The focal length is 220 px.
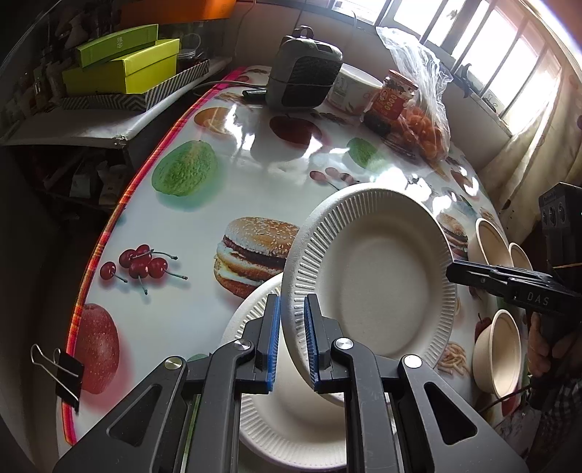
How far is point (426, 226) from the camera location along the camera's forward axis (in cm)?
16.9

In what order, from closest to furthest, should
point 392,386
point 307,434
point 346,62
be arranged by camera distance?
point 392,386
point 307,434
point 346,62

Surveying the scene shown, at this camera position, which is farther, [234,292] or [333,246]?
[234,292]

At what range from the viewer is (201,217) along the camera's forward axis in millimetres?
199

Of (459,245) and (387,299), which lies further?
(459,245)

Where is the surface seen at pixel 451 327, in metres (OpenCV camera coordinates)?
(0.142, 0.073, 0.149)

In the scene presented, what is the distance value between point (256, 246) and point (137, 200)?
0.136 meters

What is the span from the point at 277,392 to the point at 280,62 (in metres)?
0.384

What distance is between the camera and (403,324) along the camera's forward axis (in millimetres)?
153

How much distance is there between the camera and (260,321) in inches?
3.83

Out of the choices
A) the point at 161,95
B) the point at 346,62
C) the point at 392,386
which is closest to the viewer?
the point at 392,386

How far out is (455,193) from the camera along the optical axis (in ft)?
1.236

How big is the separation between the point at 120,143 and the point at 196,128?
0.127 metres

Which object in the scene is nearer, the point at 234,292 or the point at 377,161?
the point at 234,292

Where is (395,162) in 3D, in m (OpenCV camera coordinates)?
(0.188, -0.145, 0.346)

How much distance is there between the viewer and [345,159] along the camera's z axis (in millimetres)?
302

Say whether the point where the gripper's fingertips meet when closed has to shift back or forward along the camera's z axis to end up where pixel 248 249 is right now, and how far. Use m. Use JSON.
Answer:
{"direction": "forward", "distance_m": 0.067}

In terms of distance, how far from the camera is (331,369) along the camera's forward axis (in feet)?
0.229

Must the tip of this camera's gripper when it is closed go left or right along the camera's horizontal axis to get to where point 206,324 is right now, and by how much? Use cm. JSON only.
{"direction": "left", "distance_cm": 6.4}

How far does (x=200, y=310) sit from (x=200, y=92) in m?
0.472

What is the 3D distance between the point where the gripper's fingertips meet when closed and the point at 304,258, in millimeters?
28

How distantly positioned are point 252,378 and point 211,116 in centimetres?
33.3

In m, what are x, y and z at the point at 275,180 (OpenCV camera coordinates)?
(-0.016, -0.072, 0.244)

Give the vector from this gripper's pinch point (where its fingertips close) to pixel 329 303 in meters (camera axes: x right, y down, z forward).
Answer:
(0.026, 0.004, 0.009)

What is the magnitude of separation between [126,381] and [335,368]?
16.3 cm

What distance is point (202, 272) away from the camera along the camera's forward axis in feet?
0.578

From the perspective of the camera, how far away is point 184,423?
1.96 inches
